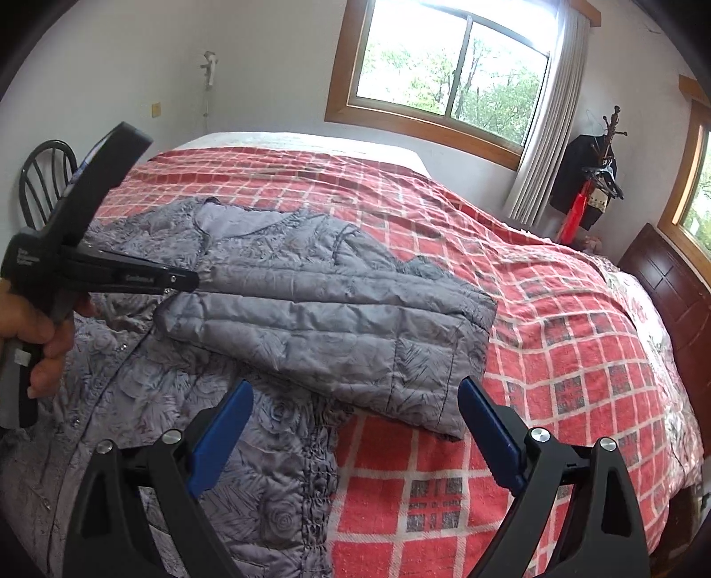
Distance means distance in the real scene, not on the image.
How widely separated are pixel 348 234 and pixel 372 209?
132 millimetres

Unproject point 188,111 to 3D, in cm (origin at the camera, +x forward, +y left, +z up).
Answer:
(125.9, 115.3, 132.1)

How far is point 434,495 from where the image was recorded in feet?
0.52

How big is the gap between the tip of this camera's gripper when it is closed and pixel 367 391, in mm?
51

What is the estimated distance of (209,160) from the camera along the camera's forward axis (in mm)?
623

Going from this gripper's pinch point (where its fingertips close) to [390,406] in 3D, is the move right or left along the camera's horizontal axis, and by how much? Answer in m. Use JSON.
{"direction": "right", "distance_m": 0.023}

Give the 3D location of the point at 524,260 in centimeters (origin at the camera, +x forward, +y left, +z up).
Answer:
(43.6, -31.5, 8.0)

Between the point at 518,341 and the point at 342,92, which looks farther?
the point at 342,92

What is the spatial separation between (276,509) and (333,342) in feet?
0.41

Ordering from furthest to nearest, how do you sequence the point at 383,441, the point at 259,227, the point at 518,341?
the point at 259,227
the point at 518,341
the point at 383,441

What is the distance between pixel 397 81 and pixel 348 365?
204.4 centimetres

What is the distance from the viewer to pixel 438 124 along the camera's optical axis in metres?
1.59

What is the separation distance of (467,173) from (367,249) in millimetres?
1855

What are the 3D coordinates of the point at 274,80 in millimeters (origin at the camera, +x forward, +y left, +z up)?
(1331, 551, 1510)

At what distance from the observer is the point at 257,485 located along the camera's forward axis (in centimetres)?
13.2

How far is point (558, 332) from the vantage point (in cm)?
30.7

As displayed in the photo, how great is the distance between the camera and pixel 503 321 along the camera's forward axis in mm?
323

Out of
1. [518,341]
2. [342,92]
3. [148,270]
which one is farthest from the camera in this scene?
[342,92]

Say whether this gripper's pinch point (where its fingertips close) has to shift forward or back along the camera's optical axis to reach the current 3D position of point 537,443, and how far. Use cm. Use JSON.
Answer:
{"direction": "back", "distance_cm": 6.7}

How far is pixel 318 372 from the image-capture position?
181mm

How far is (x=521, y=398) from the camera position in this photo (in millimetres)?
242

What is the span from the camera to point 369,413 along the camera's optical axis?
0.20m

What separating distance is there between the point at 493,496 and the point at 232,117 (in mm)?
2227

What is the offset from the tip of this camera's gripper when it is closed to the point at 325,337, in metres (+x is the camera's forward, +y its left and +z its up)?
(0.070, 0.024, 0.011)

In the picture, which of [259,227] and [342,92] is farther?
[342,92]

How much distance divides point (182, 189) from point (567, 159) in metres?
2.33

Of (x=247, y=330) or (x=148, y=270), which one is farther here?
(x=247, y=330)
